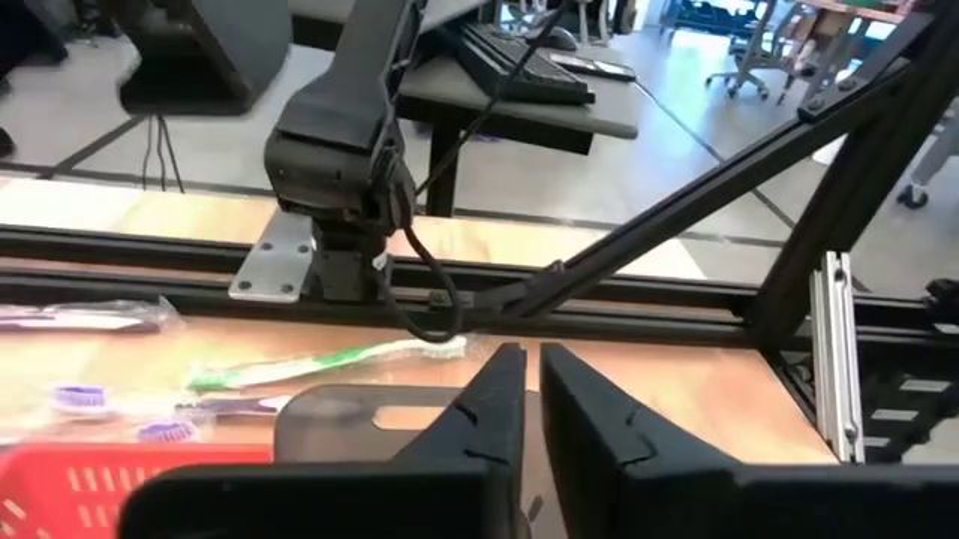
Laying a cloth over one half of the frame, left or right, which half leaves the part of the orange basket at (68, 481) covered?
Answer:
Left
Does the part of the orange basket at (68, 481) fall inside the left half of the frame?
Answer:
Yes
